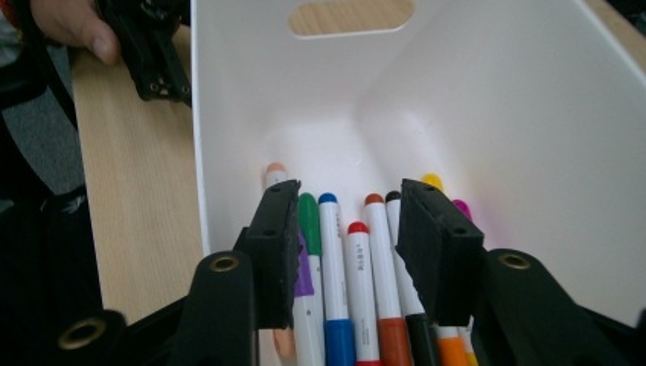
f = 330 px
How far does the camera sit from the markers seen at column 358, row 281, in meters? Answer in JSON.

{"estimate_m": 0.217}

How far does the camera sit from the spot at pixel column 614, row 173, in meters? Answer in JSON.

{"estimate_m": 0.155}

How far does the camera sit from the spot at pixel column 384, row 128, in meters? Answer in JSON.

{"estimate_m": 0.289}

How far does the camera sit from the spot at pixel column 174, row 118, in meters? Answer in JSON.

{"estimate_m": 0.284}

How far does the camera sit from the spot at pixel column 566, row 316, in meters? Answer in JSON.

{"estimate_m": 0.054}

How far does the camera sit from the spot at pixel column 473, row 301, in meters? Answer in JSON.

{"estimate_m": 0.076}

